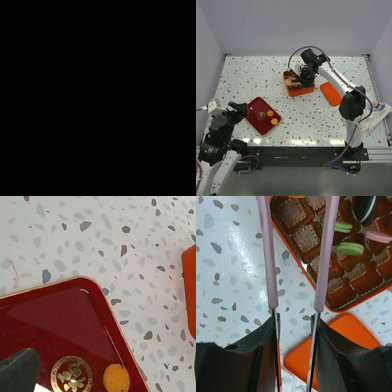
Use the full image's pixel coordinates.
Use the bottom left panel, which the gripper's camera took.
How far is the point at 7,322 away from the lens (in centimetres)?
36.0

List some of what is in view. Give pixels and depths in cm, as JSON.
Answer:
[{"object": "red tray", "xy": [29, 325], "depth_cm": 37.0}, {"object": "orange box", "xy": [195, 302], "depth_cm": 49.2}]

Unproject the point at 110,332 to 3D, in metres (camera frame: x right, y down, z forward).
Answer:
(0.018, 0.054, 0.414)

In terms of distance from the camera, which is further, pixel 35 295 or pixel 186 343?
pixel 186 343

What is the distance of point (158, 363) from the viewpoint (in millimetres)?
437

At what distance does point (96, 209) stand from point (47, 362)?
0.27m

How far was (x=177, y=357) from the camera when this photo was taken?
459 millimetres

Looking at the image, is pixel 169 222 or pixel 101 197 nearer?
pixel 101 197

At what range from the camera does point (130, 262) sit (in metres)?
0.49

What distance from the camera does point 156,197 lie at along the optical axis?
0.59m

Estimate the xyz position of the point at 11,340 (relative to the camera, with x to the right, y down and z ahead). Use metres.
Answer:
(-0.099, 0.054, 0.354)

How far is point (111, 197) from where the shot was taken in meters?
0.53

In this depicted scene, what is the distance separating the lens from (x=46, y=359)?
0.36 meters

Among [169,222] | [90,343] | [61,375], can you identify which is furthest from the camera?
[169,222]

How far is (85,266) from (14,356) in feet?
1.05

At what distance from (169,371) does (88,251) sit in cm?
22.2

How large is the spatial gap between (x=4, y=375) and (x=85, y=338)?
28.9 cm

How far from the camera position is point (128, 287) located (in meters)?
0.47
